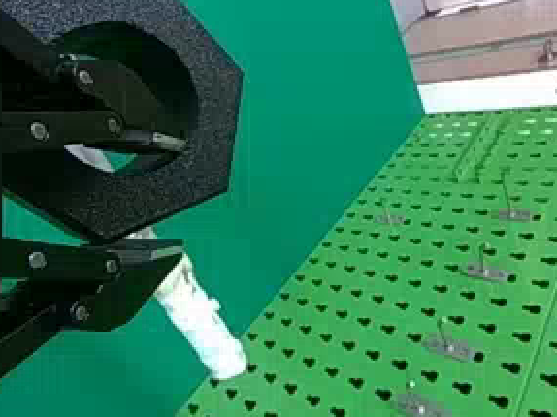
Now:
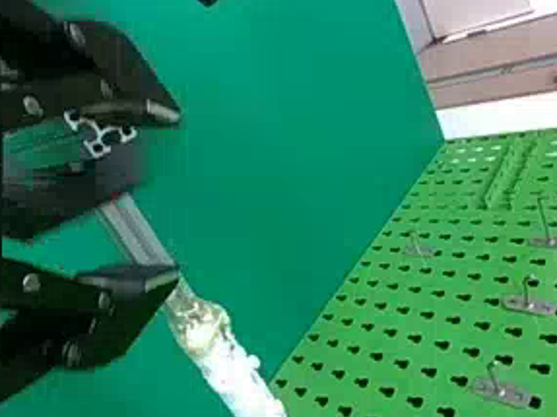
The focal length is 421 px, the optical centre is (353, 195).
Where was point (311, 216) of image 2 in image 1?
[287, 181]
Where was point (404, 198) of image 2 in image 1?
[381, 169]
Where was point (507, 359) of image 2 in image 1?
[459, 319]
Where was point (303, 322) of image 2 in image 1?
[276, 283]
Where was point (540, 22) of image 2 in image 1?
[532, 0]
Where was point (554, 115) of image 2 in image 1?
[533, 95]
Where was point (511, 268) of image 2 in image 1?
[472, 238]
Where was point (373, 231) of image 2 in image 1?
[349, 199]
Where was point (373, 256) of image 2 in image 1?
[346, 223]
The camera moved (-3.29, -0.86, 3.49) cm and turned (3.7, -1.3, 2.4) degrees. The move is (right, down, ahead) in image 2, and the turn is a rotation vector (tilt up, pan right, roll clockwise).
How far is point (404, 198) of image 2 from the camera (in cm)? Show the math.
Match in image 1: (381, 169)
Lens distortion: small
Corrected for the turn = (381, 169) rotated by (-3.7, 1.3, -2.4) degrees = (390, 195)
Disparity in x = 390 - 404 = -14 px
Pixels from centre = 390 - 353 = 37 px
Depth = (focal length * move right - pixels from centre * move ahead) / disparity = (421 * (-3.29) - 37 * 3.49) / (-14) = (-1385.09 - 129.13) / (-14) = -1514.22 / (-14) = 108.2 cm
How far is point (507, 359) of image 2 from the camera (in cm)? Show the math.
Match in image 1: (459, 319)
Lens distortion: small
Corrected for the turn = (459, 319) rotated by (-3.7, 1.3, -2.4) degrees = (477, 345)
Disparity in x = 477 - 507 = -30 px
Pixels from centre = 477 - 353 = 124 px
Depth = (focal length * move right - pixels from centre * move ahead) / disparity = (421 * (-3.29) - 124 * 3.49) / (-30) = (-1385.09 - 432.76) / (-30) = -1817.85 / (-30) = 60.6 cm
